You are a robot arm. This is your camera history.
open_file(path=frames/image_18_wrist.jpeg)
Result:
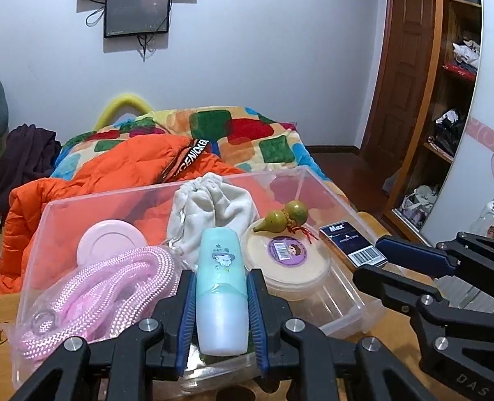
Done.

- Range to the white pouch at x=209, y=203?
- 18.4 cm.
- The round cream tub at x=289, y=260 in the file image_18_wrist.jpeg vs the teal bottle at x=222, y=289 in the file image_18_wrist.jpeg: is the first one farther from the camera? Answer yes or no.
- Yes.
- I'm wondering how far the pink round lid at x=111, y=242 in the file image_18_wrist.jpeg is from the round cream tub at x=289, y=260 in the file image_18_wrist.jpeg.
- 13.2 cm.
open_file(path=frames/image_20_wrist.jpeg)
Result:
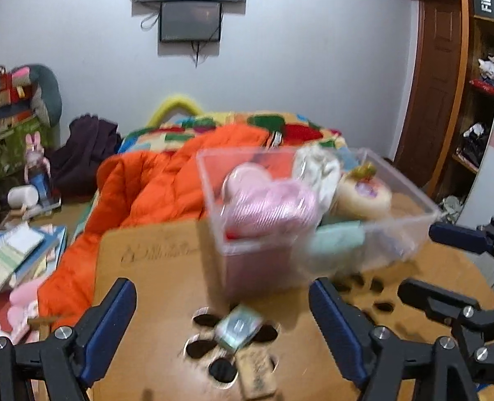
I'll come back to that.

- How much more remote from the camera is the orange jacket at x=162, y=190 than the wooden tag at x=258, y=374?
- 22.4 cm.
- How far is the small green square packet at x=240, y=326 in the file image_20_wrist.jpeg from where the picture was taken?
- 18.0 cm.
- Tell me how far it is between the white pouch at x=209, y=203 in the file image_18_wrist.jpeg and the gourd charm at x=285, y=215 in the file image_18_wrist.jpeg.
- 5.6 cm.
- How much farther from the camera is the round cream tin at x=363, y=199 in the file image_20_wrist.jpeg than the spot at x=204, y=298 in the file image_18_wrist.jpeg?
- 14.8 cm.
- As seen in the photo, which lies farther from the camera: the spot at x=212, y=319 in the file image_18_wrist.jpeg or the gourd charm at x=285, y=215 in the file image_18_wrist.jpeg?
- The gourd charm at x=285, y=215 in the file image_18_wrist.jpeg.
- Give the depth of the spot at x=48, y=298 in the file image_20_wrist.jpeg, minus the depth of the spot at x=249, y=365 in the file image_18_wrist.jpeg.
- 19.7 cm.
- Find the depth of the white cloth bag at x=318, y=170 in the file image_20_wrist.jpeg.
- 28.3 cm.
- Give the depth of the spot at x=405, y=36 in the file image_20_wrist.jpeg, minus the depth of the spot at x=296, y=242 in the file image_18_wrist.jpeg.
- 153.7 cm.
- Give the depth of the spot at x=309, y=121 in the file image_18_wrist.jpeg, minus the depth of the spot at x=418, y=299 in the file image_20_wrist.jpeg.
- 203.0 cm.
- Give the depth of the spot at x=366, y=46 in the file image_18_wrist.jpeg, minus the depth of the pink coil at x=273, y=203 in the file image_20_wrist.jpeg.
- 168.3 cm.
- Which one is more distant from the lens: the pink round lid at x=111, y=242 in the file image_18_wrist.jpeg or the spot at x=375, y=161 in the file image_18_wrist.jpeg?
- The spot at x=375, y=161 in the file image_18_wrist.jpeg.
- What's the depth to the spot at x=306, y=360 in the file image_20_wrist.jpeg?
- 17.0 cm.
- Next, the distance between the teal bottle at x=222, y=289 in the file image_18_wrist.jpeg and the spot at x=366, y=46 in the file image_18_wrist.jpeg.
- 258.0 cm.
